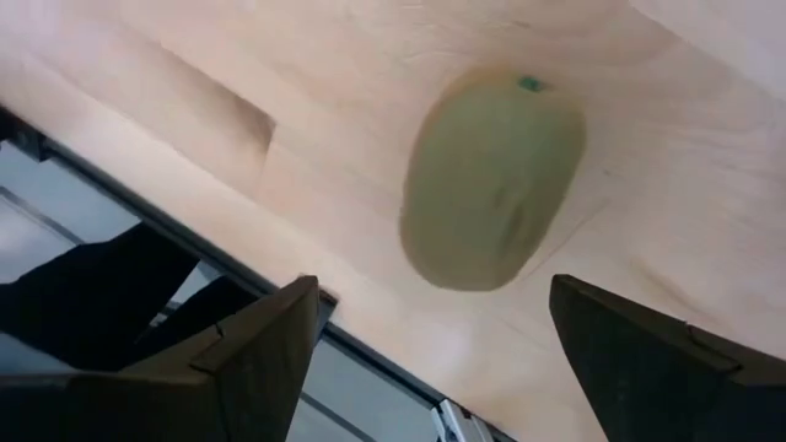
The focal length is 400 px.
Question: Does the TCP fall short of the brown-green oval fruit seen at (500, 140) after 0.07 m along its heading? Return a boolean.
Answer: False

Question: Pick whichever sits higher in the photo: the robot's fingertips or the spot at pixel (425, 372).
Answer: The robot's fingertips

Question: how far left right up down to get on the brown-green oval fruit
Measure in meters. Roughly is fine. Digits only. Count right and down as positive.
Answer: (0.03, -0.03)

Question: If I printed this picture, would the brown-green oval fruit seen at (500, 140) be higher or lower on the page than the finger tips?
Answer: Higher

